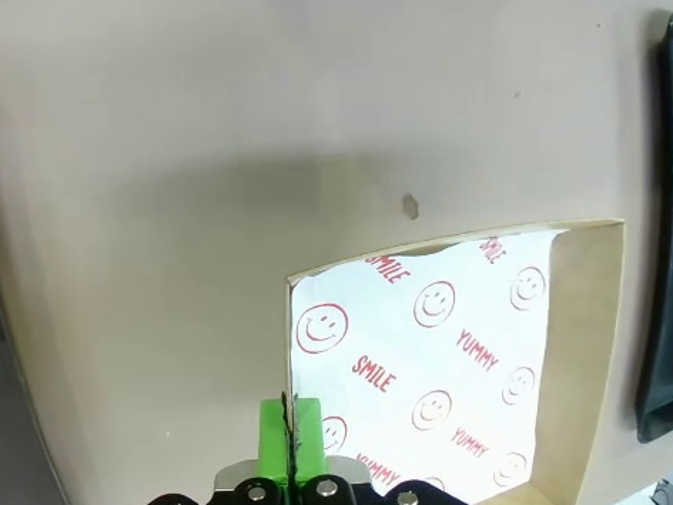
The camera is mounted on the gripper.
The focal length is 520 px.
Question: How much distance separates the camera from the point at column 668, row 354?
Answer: approximately 41.7cm

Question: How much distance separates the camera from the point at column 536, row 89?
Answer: approximately 32.7cm

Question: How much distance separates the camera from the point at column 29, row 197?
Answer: approximately 26.4cm

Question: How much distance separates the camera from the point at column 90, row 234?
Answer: approximately 27.8cm

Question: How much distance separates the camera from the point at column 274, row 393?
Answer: approximately 33.0cm

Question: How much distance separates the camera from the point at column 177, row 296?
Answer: approximately 30.0cm

